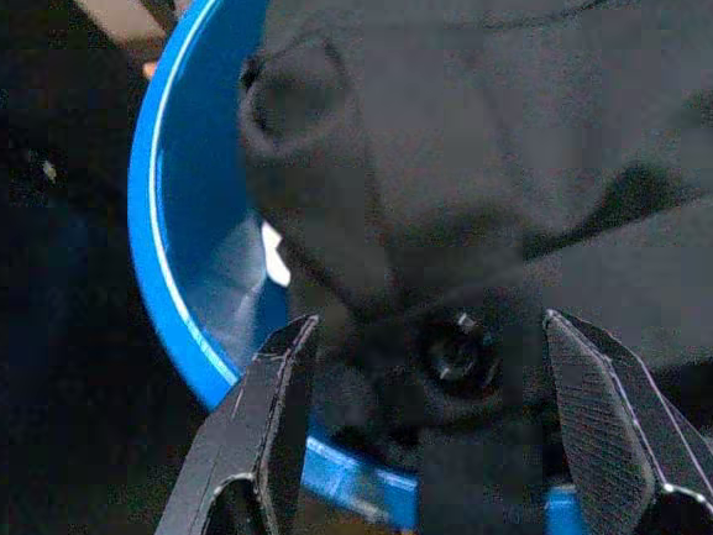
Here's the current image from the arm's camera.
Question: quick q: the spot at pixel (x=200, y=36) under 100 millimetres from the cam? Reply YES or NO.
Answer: NO

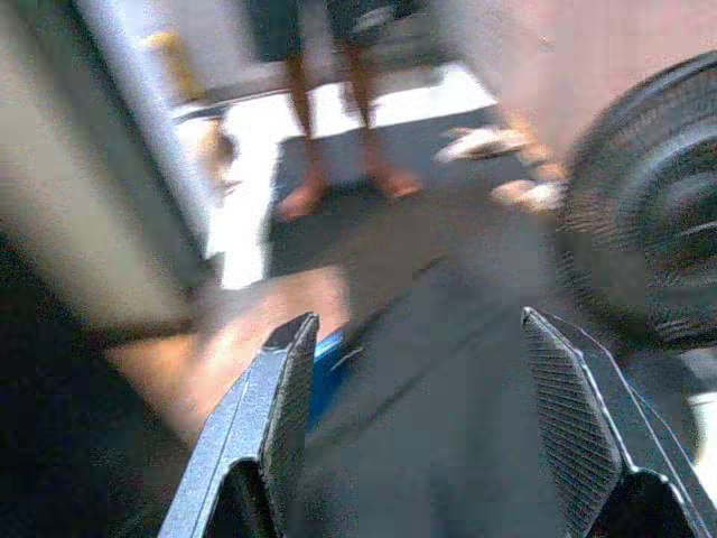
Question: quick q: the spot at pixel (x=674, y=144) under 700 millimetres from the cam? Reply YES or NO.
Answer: YES

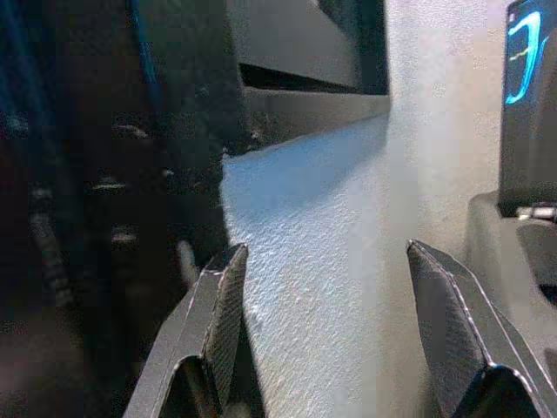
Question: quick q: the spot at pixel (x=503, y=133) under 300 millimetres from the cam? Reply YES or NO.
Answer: NO

